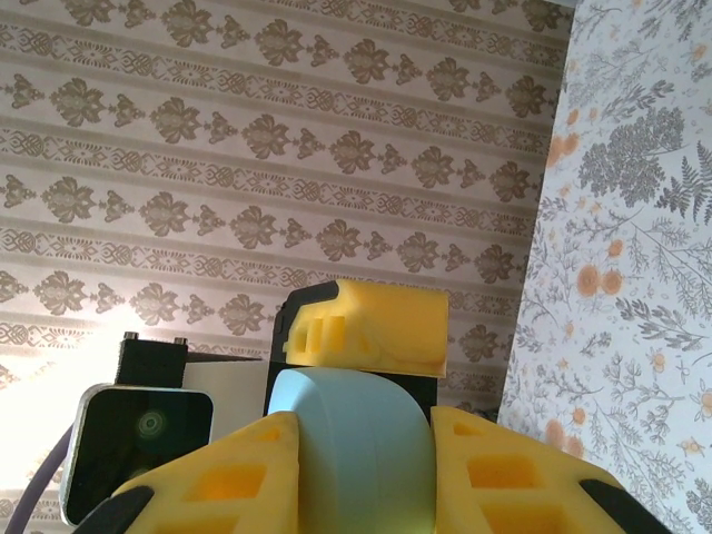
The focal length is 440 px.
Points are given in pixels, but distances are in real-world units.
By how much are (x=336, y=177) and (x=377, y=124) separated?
108mm

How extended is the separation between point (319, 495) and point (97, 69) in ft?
2.428

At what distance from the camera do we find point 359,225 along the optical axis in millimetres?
709

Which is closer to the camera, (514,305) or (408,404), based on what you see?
(408,404)

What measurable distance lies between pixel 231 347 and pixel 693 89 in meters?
0.677

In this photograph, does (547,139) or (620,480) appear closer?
(620,480)

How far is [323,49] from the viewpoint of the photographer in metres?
0.667

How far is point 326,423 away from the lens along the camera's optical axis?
0.079 metres

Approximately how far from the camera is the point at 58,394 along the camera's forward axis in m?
0.672

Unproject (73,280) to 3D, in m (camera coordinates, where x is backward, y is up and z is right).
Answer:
(-0.655, -0.022, -0.434)

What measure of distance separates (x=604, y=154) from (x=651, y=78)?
3.65 inches

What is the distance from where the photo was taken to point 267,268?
0.696 meters

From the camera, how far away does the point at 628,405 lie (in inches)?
17.58

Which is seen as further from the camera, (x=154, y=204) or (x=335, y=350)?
(x=154, y=204)

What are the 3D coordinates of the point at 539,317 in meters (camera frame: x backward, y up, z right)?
(-0.625, -0.074, 0.259)

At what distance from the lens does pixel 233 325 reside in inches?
27.53

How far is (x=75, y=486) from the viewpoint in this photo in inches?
5.07
